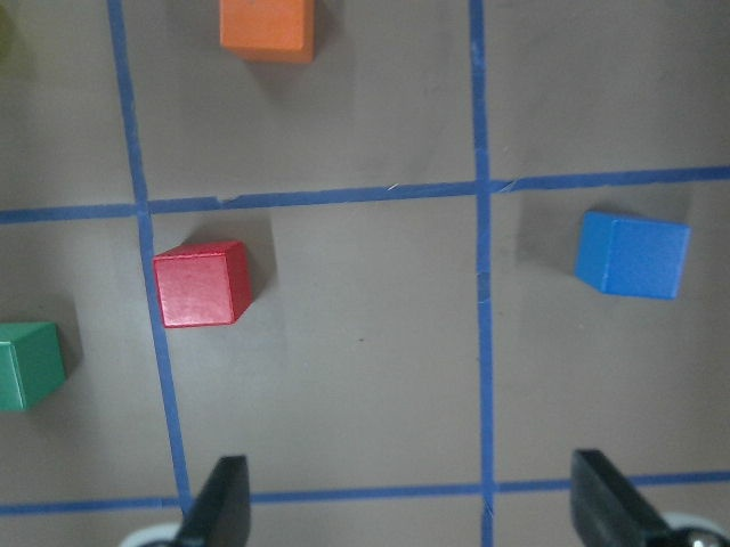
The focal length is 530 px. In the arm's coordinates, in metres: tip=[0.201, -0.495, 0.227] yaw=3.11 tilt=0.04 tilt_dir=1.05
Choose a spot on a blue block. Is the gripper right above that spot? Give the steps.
Blue block: pixel (630, 255)
Where the gripper would land: (389, 305)
Offset right in the picture ≈ 0.150 m
Offset up in the picture ≈ 0.039 m
Picture right, in the arm's axes = (cos(yaw), sin(yaw)) = (cos(3.11), sin(3.11)) = (-1.000, 0.032)
Picture up, in the arm's axes = (-sin(yaw), cos(yaw)) = (-0.032, -1.000)
Move = offset right · picture right + offset up · picture up = 0.150 · (-1.000, 0.032) + 0.039 · (-0.032, -1.000) = (-0.151, -0.034) m
New position = tip + move = (0.201, -0.495) + (-0.151, -0.034) = (0.050, -0.529) m
Length of the move = √((-0.151)² + (-0.034)²) = 0.155 m
Lined up (within 0.02 m)? 0.155 ≥ 0.02, so no
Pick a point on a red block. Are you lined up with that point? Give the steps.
Red block: pixel (203, 284)
Where the gripper would land: (389, 305)
Offset right in the picture ≈ -0.121 m
Offset up in the picture ≈ 0.027 m
Picture right, in the arm's axes = (cos(yaw), sin(yaw)) = (cos(3.11), sin(3.11)) = (-1.000, 0.032)
Picture up, in the arm's axes = (-sin(yaw), cos(yaw)) = (-0.032, -1.000)
Move = offset right · picture right + offset up · picture up = -0.121 · (-1.000, 0.032) + 0.027 · (-0.032, -1.000) = (0.120, -0.031) m
New position = tip + move = (0.201, -0.495) + (0.120, -0.031) = (0.321, -0.526) m
Length of the move = √(0.120² + (-0.031)²) = 0.124 m
Lined up (within 0.02 m)? 0.124 ≥ 0.02, so no
